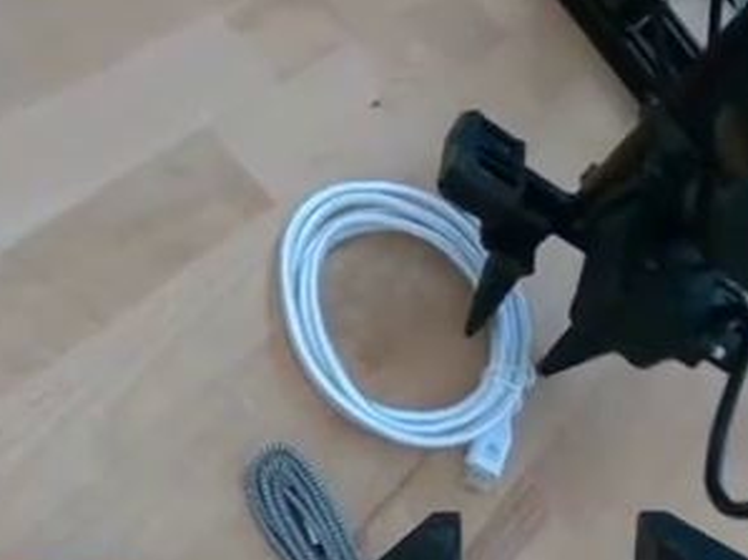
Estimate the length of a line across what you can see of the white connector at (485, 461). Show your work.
Physical size ≈ 3.3 cm
Edge pixels: (479, 489), (495, 426)
Apparent size = sqrt((495 - 479)^2 + (489 - 426)^2) = 65 px
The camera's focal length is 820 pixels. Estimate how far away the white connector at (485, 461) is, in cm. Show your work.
Distance from the camera = focal length * physical size / apparent size = 820 * 3.3 / 65 = 41.6 cm
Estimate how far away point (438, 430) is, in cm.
39.9
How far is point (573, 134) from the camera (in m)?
0.530
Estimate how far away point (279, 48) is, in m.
0.428
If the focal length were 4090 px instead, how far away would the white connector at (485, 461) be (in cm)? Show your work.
Distance from the camera = focal length * physical size / apparent size = 4090 * 3.3 / 65 = 207.6 cm
